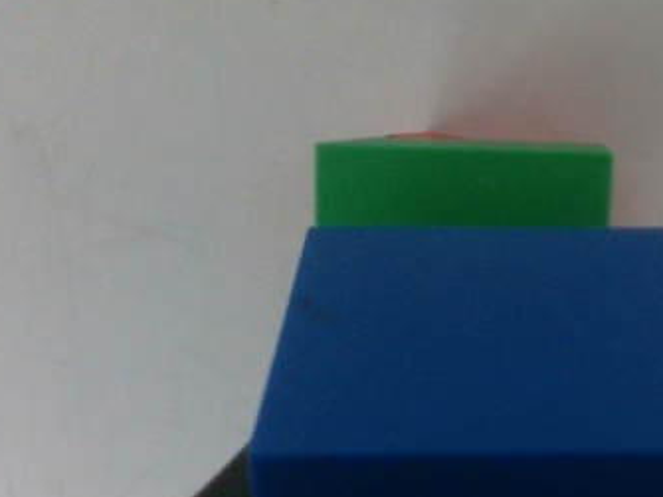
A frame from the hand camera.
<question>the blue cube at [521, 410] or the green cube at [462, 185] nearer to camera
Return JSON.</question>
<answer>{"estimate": "blue cube"}</answer>
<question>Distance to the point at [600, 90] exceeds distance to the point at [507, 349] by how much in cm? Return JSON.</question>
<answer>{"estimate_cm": 14.4}</answer>
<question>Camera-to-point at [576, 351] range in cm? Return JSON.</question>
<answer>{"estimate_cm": 9.1}</answer>
